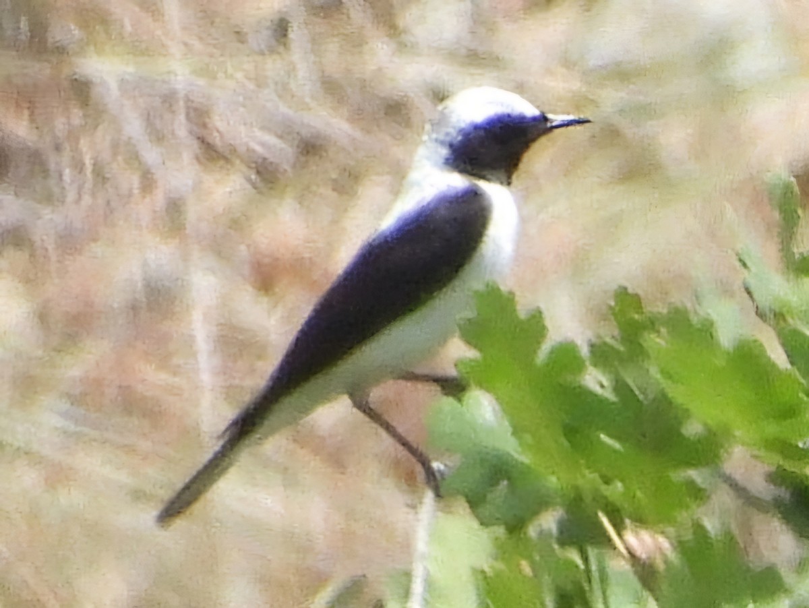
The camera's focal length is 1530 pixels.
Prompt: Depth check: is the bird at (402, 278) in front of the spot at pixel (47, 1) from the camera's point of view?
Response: yes

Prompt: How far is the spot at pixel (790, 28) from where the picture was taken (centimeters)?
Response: approx. 50 cm

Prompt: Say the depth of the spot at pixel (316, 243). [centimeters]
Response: approx. 49 cm

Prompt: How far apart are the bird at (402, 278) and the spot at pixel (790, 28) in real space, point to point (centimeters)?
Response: approx. 20 cm

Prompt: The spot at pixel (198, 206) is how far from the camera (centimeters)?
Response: approx. 50 cm

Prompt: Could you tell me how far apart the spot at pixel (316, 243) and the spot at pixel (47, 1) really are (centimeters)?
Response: approx. 12 cm

